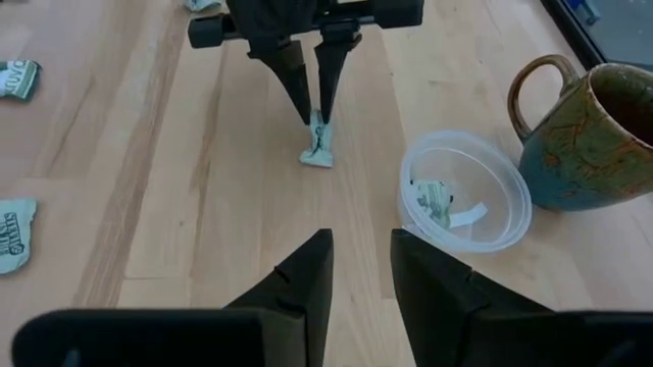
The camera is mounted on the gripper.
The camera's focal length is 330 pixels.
[request] Swinging the camera to the right, is the mug lost from view later or earlier than the middle of the current shot?
[reply] later
[request] To extend this photo's scene beyond the gripper, continuing away from the mug, should I add canvas on the left or right edge?
[reply] left
